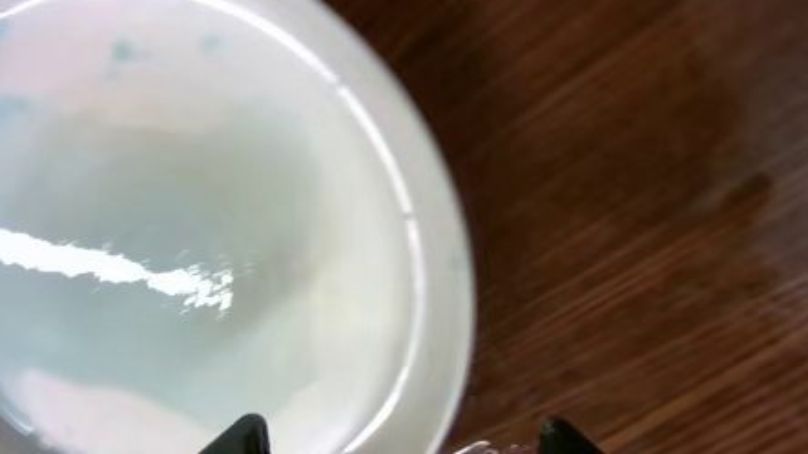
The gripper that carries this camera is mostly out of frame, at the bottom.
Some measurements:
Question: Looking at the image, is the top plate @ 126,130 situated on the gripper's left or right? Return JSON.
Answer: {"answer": "left"}

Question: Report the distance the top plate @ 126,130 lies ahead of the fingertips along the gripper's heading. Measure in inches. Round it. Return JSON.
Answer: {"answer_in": 3}

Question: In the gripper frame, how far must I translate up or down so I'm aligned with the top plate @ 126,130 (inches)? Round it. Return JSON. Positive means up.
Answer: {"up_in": 1}

